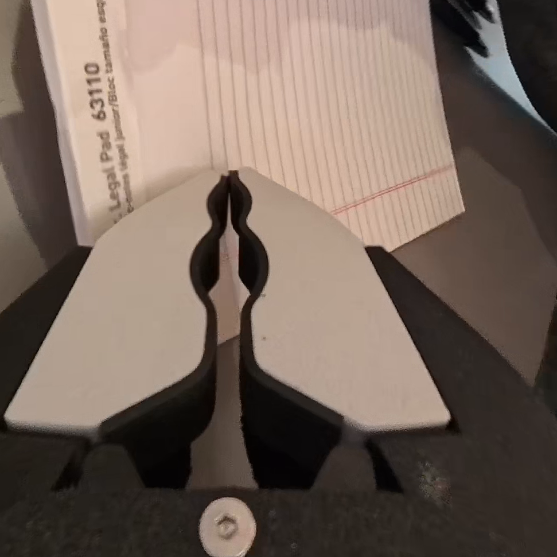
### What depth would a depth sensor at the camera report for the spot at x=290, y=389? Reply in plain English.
The range from the camera to the spot at x=290, y=389 is 2.8 in.

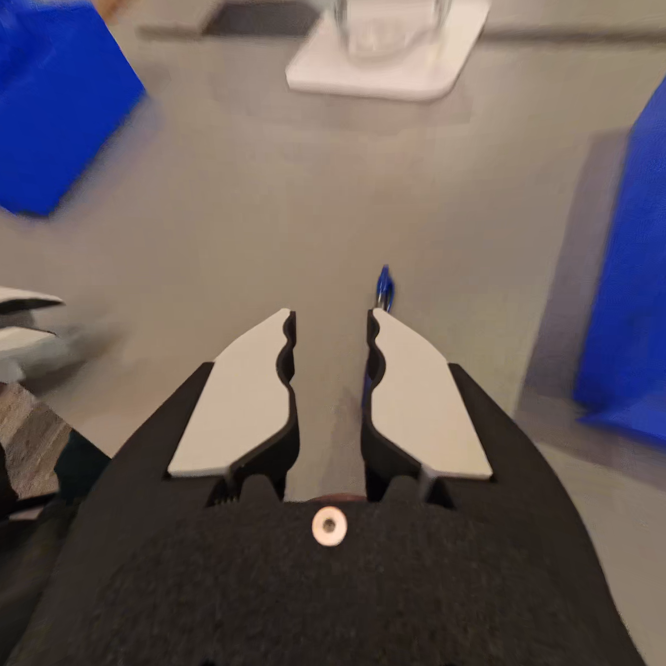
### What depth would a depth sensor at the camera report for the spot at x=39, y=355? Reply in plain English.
The range from the camera to the spot at x=39, y=355 is 12.5 in.

